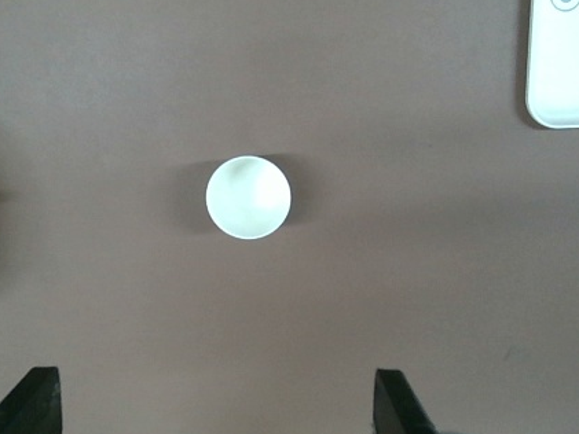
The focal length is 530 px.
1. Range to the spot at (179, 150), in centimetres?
Approx. 55.4 cm.
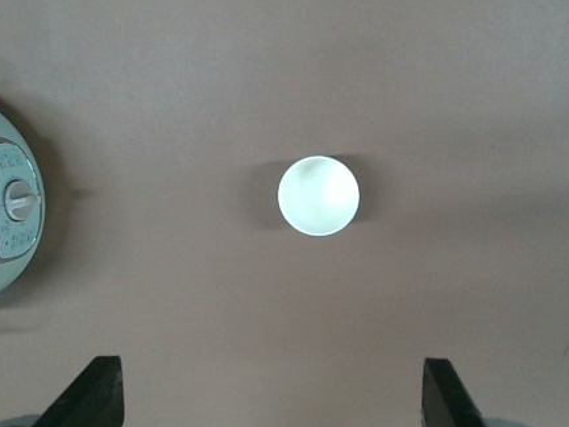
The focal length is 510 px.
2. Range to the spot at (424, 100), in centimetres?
Approx. 54.0 cm.
